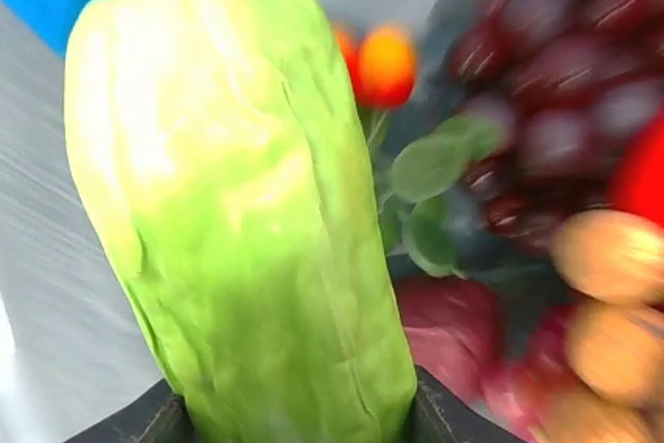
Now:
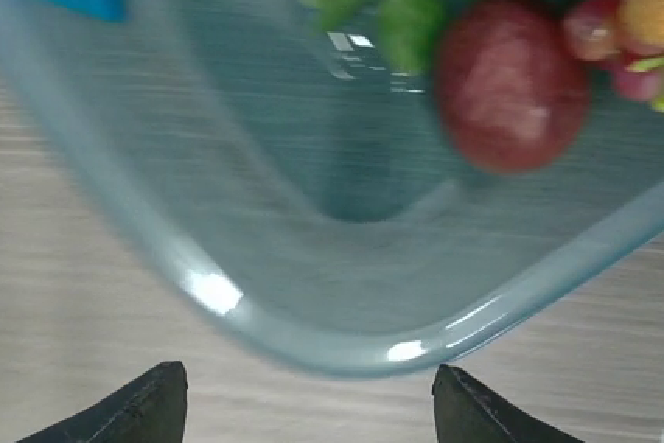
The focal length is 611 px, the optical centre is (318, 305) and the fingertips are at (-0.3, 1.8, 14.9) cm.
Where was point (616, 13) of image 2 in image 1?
[539, 402]
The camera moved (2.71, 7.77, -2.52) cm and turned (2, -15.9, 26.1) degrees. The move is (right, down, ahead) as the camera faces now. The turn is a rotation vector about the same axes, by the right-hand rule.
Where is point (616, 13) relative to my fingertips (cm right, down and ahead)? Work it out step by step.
In image 1: (539, 402)
Lens distortion: small
With the camera's turn undone = (539, 402) rotated by (-2, 15.9, -26.1) degrees = (784, 273)
Parallax in y = 273 - 13 = 260 px
Pixels from centre = 273 - 305 = -32 px
Depth = (focal length · move down - pixels from centre · move ahead) / parallax = (611 · 7.77 - (-32) · (-2.52)) / 260 = (4747.47 - 80.64) / 260 = 4666.83 / 260 = 17.9 cm
Right of the camera ≈ 8.9 cm
Down from the camera ≈ -8.7 cm
Offset = (right, down, depth) - fingertips = (8.9, -8.7, 17.9) - (-0.3, 1.8, 14.9) = (9.2, -10.5, 3.0) cm
Between the fingers? no
